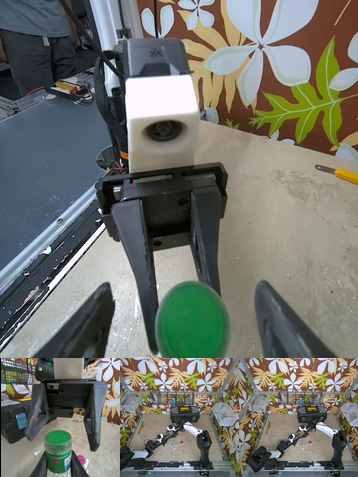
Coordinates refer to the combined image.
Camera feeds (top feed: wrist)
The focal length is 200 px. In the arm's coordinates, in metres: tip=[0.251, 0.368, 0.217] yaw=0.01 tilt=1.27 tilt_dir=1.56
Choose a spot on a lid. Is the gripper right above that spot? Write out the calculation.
Lid: pixel (192, 320)
Going straight down, the gripper lands at: (184, 293)
Offset right in the picture ≈ 0.003 m
Offset up in the picture ≈ -0.010 m
Picture right, in the arm's axes = (cos(yaw), sin(yaw)) = (cos(0.01), sin(0.01)) = (1.000, 0.010)
Picture up, in the arm's axes = (-sin(yaw), cos(yaw)) = (-0.010, 1.000)
Move = offset right × picture right + offset up × picture up = 0.003 × (1.000, 0.010) + (-0.010) × (-0.010, 1.000) = (0.003, -0.010) m
New position = tip + move = (0.251, 0.368) + (0.003, -0.010) = (0.254, 0.358) m
Distance to move = √(0.003² + (-0.010)²) = 0.010 m
Lined up (within 0.02 m)? 0.010 < 0.02, so yes
